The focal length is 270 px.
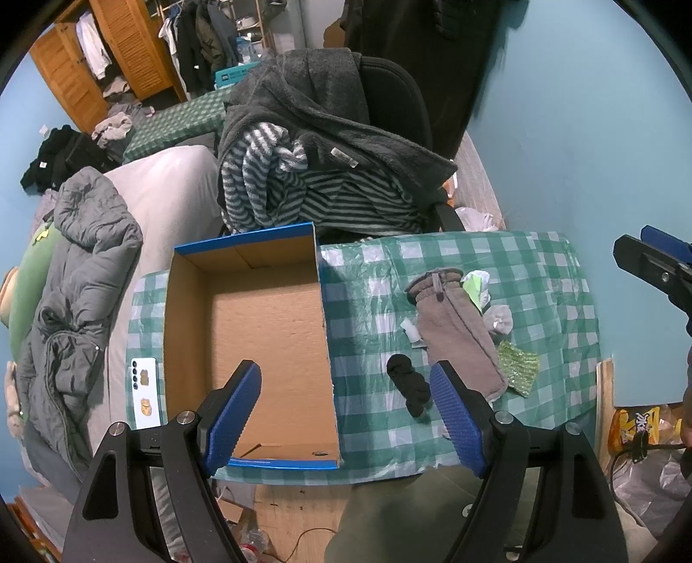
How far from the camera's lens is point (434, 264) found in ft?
1.42

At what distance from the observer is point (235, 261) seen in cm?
40.3

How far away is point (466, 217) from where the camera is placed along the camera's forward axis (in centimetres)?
81.9

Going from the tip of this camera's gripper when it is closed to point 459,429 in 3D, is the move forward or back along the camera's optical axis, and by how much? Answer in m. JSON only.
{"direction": "back", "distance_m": 0.050}

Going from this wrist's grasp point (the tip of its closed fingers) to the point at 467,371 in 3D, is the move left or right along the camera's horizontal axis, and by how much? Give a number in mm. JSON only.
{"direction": "right", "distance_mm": 168}

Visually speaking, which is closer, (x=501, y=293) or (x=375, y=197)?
(x=501, y=293)

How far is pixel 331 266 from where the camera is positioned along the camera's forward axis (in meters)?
0.44

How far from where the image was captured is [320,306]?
41.4 centimetres

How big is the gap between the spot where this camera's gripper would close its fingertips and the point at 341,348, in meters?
0.27

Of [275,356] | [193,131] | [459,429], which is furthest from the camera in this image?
[193,131]

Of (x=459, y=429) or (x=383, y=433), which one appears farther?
(x=383, y=433)

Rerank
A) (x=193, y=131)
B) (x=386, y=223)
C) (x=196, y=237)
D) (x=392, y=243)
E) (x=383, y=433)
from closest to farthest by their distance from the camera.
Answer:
1. (x=383, y=433)
2. (x=392, y=243)
3. (x=386, y=223)
4. (x=196, y=237)
5. (x=193, y=131)

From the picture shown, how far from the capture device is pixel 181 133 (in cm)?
112.7

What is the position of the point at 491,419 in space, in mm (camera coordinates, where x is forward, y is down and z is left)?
(71, 43, -49)

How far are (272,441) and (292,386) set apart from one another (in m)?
0.10

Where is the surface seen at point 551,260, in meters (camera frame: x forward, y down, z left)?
(0.427, -0.064, -0.432)

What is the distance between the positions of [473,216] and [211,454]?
36.93 inches

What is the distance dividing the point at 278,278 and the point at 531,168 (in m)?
0.75

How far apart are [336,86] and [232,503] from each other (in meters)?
1.51

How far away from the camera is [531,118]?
0.49 m

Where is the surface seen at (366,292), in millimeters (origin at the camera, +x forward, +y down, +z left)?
(422, 1, -34)

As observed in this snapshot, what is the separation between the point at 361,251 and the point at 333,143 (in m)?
0.23

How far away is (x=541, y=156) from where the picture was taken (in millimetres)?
507

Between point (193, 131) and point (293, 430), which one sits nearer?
point (293, 430)

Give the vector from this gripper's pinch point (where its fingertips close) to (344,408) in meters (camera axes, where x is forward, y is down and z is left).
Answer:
(0.236, 0.137, -0.001)

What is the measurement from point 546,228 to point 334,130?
594 millimetres

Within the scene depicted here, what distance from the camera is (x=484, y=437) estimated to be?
6.6cm
